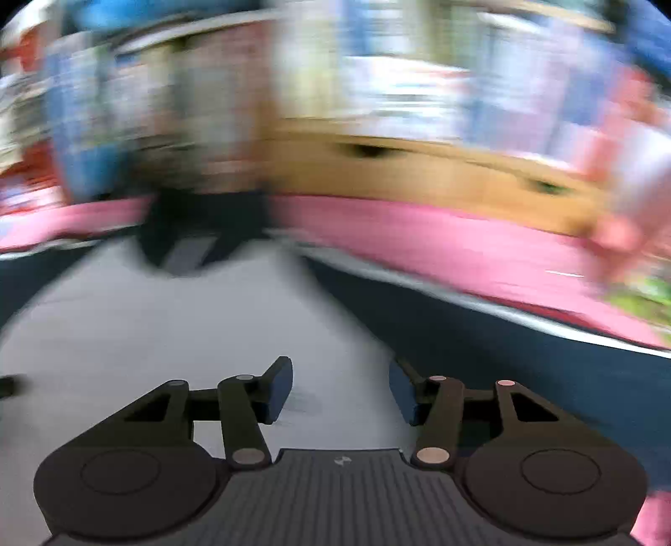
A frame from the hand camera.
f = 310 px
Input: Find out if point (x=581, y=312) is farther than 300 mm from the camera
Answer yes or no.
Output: no
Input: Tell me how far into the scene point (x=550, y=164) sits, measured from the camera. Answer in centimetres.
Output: 31.5 cm
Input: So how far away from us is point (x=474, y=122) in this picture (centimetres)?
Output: 31.4 cm
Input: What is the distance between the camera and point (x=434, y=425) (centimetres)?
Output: 6.7 cm
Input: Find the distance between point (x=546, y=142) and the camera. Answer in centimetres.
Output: 31.4 cm
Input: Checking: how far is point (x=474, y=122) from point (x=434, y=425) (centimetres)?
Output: 35.8 cm
